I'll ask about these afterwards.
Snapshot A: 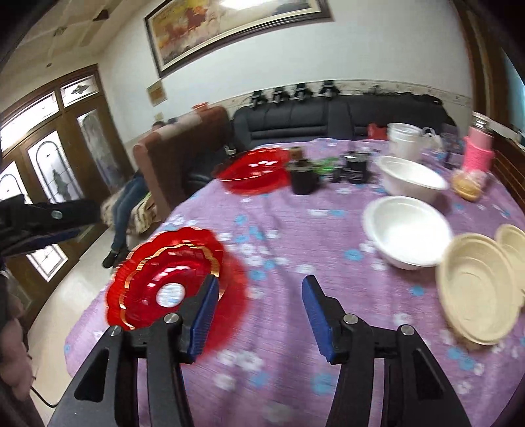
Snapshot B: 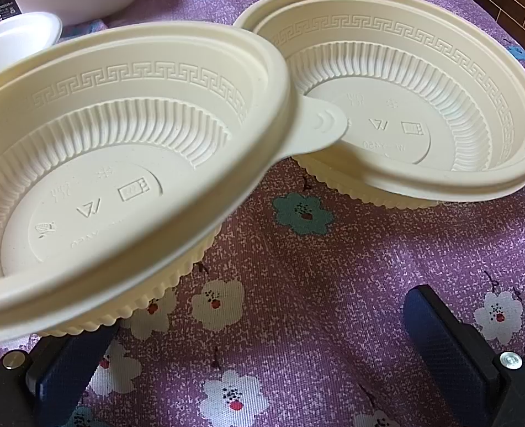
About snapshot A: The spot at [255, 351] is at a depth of 18.5 cm.
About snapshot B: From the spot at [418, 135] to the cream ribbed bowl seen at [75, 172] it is 16.5 cm.
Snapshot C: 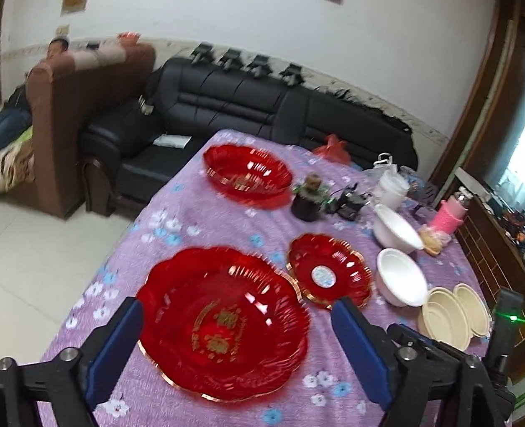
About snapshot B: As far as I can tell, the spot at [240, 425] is 8.9 cm from the camera.
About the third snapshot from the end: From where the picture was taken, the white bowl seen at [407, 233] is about 24.5 cm away.
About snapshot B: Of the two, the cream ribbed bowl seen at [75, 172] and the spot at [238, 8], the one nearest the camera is the cream ribbed bowl seen at [75, 172].
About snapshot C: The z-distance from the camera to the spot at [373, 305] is 40.4 cm.
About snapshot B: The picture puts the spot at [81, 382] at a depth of 7.8 cm.
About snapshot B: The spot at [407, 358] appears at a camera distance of 10.0 cm.
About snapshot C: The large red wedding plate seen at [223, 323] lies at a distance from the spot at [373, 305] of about 26.8 cm.
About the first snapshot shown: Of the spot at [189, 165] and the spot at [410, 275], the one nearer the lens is the spot at [410, 275].
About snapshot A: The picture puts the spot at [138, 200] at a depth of 165.8 cm.
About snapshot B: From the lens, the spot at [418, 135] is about 15.5 cm away.
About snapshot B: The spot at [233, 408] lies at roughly 9.2 cm from the camera.
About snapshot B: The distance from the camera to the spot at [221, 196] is 6.4 cm.
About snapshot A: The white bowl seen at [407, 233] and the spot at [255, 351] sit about 26.4 cm from each other.
